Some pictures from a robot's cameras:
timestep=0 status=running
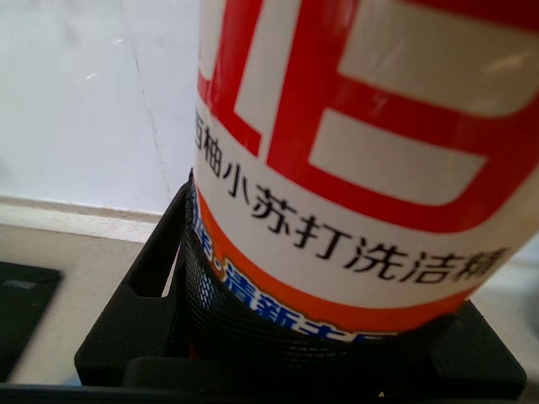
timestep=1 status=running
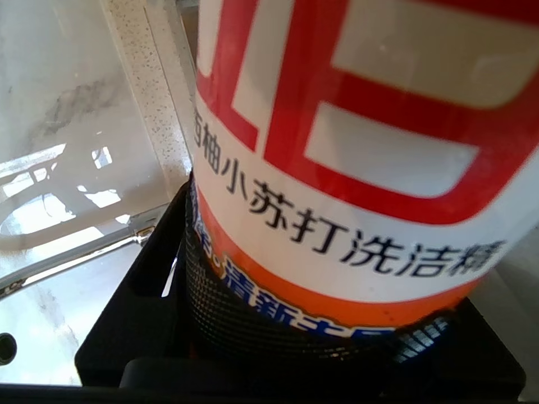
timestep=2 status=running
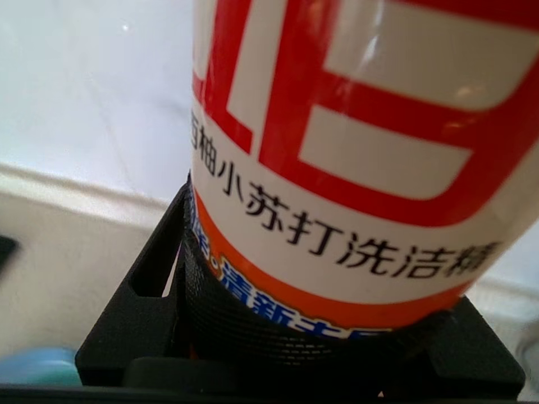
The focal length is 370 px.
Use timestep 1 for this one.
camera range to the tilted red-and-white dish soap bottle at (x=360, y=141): 47 millimeters.
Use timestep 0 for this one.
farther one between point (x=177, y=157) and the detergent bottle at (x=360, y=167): Point (x=177, y=157).
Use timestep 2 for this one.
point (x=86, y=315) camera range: 350 millimeters.
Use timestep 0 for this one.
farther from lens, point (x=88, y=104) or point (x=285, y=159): Point (x=88, y=104).
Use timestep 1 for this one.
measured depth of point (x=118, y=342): 71 millimeters.
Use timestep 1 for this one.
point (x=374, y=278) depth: 59 millimeters.
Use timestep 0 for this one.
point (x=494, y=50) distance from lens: 40 millimeters.
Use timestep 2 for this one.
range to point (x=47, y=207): 423 millimeters.
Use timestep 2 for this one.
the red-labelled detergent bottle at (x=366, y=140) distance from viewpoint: 46 millimeters.
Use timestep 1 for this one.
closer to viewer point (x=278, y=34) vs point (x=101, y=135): Point (x=278, y=34).
